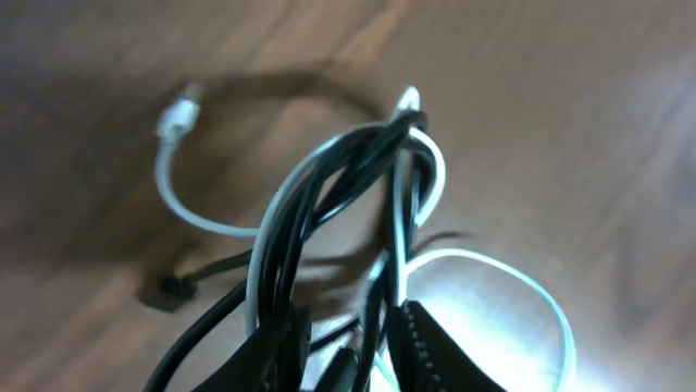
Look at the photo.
**Question:** If someone accidentally deleted half the image and the small black plug at (169, 291) vanished, which half went, right or left?
a. right
b. left
**Answer:** b. left

**Question:** From the camera's perspective, if the gripper moves sideways to knock the small black plug at (169, 291) aside, is the gripper side closest to the small black plug at (169, 291) its left or right?
a. right
b. left
**Answer:** b. left

**Question:** Sliding a ruler held flat across the picture from its bottom edge upward, which of the white plug at (175, 112) or the small black plug at (169, 291) does the ruler reach first?
a. the small black plug
b. the white plug
**Answer:** a. the small black plug

**Question:** Were the photo reflected across its horizontal midline, where would the white plug at (175, 112) end up, right or left?
a. right
b. left
**Answer:** b. left

